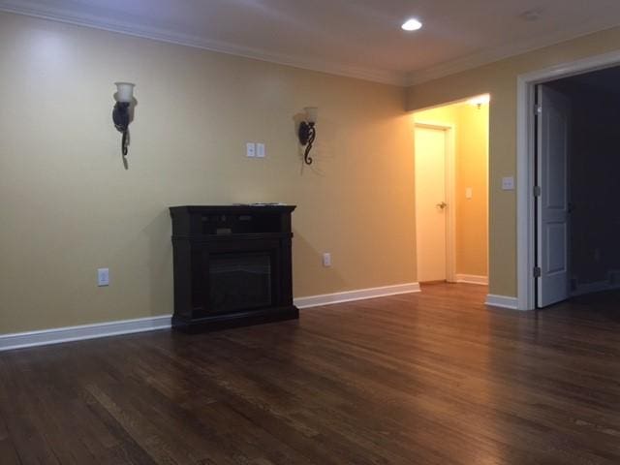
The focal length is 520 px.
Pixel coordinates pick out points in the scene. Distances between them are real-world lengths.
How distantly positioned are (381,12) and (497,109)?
1520mm

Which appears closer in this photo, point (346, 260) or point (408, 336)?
point (408, 336)

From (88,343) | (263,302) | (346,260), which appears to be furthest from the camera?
(346,260)

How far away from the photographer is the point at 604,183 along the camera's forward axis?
555 centimetres

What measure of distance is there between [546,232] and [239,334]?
8.88ft

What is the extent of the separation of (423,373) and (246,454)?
118 cm

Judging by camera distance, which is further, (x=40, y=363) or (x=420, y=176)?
(x=420, y=176)

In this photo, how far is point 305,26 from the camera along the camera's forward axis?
3.75 metres

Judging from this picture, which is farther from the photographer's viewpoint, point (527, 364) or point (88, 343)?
point (88, 343)

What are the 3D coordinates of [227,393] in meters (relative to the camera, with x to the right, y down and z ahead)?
(-0.38, 0.74, 2.38)

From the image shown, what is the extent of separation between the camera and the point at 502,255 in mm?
4406

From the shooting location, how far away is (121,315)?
367cm

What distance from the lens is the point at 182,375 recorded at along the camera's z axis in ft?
8.75

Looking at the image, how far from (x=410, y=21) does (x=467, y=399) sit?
8.73 feet

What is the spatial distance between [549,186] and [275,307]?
8.30ft

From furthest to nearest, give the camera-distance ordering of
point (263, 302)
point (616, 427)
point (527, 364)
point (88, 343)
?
point (263, 302), point (88, 343), point (527, 364), point (616, 427)

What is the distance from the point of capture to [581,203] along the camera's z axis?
17.4 feet

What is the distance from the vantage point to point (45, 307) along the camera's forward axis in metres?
3.39

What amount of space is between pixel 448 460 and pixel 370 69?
13.0 ft

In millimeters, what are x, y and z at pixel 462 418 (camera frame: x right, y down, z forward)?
(608, 739, 2051)

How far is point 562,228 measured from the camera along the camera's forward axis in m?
4.58

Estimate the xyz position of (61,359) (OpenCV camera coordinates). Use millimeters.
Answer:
(-1451, 744, 3008)

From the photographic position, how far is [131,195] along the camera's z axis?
12.1 ft
